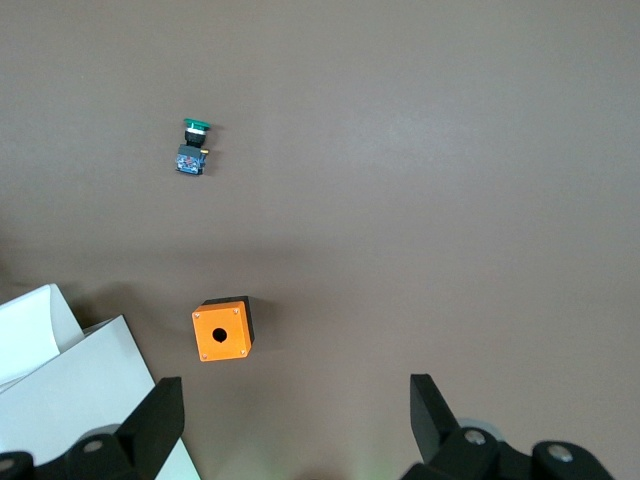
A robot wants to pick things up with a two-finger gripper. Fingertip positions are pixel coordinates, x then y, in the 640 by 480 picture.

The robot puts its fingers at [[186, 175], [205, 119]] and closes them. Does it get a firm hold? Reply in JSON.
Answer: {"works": true}

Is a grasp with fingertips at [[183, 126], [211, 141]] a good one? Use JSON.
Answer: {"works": true}

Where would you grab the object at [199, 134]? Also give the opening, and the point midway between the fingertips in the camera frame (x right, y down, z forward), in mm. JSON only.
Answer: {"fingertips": [[178, 143], [216, 153]], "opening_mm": 59, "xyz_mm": [-189, -141, 583]}

